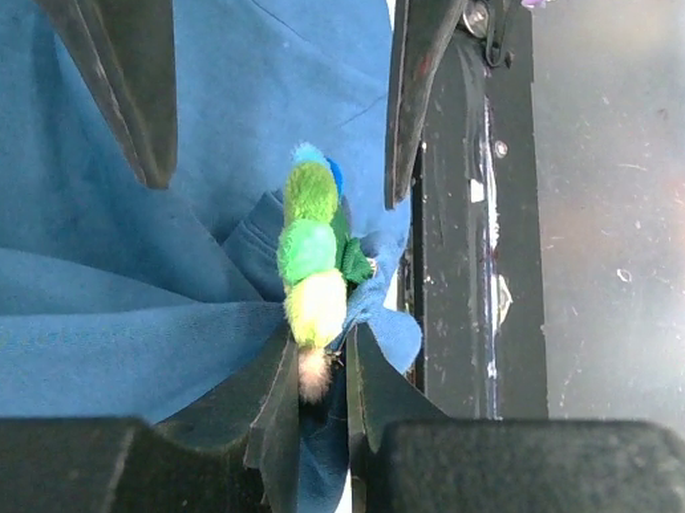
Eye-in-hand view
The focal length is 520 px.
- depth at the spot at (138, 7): 0.11m
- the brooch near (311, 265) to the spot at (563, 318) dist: 0.35m
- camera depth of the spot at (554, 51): 0.46m
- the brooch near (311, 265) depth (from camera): 0.12m
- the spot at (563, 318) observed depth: 0.41m
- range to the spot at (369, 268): 0.14m
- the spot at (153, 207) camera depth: 0.20m
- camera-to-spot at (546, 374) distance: 0.38m
